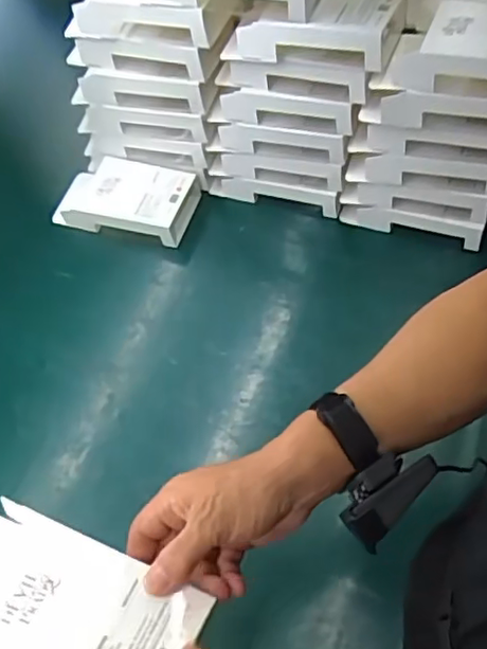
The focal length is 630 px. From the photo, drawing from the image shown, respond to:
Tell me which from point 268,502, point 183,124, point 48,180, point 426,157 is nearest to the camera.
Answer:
point 268,502

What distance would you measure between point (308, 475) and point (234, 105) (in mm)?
522

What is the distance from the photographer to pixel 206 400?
747 mm

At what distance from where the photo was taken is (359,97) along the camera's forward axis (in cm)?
71.4

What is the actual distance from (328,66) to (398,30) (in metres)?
0.095

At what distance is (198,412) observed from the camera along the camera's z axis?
29.24 inches

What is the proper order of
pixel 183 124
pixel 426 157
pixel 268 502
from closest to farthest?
1. pixel 268 502
2. pixel 426 157
3. pixel 183 124

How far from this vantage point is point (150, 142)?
34.16 inches

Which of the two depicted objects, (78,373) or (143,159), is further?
(143,159)

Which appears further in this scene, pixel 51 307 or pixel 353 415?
pixel 51 307

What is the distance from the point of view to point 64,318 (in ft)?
2.759

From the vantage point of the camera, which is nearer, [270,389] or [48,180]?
[270,389]

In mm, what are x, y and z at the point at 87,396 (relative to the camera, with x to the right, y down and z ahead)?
(-182, 88, 768)

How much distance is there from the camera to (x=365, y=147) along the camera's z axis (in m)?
0.751

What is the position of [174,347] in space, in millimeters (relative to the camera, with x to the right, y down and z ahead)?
(-82, 31, 786)

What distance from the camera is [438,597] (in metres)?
0.434

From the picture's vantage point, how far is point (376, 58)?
2.199 feet

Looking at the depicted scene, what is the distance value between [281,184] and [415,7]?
0.847ft

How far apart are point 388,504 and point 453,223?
18.54 inches

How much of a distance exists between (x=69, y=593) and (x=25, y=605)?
2.7 centimetres

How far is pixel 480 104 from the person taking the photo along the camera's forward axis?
0.649 meters

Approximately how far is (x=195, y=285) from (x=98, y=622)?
20.06 inches

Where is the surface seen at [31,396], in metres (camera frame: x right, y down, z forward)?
(-0.249, 0.089, 0.778)
